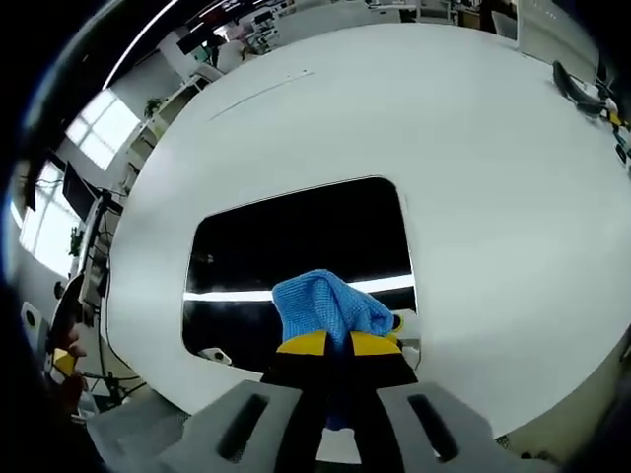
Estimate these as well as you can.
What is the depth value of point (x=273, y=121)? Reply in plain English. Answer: Point (x=273, y=121) is at a depth of 27 centimeters.
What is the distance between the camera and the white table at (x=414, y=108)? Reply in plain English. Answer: In this image, the depth of the white table at (x=414, y=108) is roughly 20 centimeters.
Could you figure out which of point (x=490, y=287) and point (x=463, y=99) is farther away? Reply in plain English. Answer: Comparing point (x=490, y=287) with point (x=463, y=99), the object at greater depth is point (x=463, y=99).
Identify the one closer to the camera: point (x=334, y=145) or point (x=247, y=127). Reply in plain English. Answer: Between point (x=334, y=145) and point (x=247, y=127), the one closer to the camera is point (x=334, y=145).
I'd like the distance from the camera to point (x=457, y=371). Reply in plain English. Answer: The distance between the lens and point (x=457, y=371) is 10 centimeters.
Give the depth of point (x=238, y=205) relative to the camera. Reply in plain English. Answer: Relative to the camera, point (x=238, y=205) sits at a depth of 21 centimeters.
